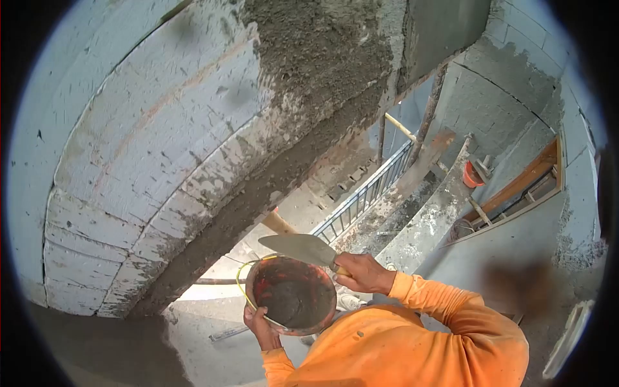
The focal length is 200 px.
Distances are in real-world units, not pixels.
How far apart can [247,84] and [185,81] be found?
0.089 metres

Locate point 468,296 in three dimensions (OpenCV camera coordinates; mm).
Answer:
(334, 216, 280)

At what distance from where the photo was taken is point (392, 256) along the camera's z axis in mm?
1342

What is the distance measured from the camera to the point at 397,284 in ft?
1.231

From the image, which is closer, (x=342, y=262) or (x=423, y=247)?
(x=342, y=262)

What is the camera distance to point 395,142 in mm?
3053

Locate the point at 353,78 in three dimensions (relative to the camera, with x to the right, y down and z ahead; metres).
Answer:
(0.088, -0.244, 0.359)

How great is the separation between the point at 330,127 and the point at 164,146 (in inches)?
13.88

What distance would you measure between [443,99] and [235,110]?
2286 millimetres

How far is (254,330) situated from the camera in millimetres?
424

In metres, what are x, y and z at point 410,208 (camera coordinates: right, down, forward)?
(1.445, 0.199, 2.640)

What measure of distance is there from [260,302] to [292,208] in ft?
20.813

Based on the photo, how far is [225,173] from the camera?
324 mm

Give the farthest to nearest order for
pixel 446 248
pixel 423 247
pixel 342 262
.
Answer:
pixel 446 248, pixel 423 247, pixel 342 262

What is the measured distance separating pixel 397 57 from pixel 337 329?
672 mm

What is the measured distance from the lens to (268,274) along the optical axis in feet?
2.149

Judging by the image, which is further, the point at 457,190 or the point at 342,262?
the point at 457,190

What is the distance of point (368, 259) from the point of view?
0.407 meters

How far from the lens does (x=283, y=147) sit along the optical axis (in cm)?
37.9

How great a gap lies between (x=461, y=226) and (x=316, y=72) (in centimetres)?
202.1

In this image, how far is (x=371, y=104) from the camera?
19.35 inches

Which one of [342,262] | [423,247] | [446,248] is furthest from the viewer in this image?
[446,248]

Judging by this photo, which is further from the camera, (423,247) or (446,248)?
(446,248)
